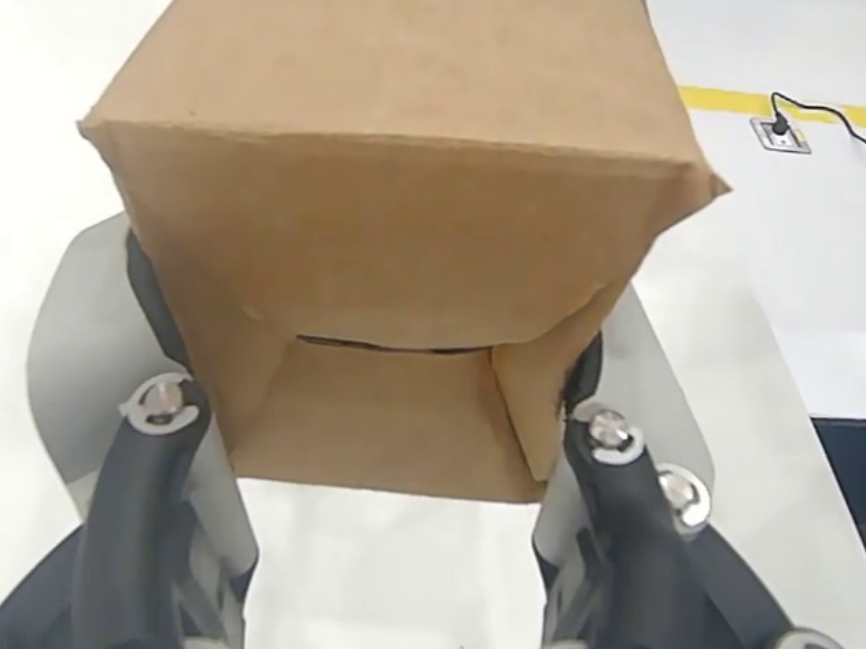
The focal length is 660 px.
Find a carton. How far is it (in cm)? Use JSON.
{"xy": [387, 80], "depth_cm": 8.5}
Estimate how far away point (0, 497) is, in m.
0.273
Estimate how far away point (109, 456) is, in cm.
8.3
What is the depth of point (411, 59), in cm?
8.9
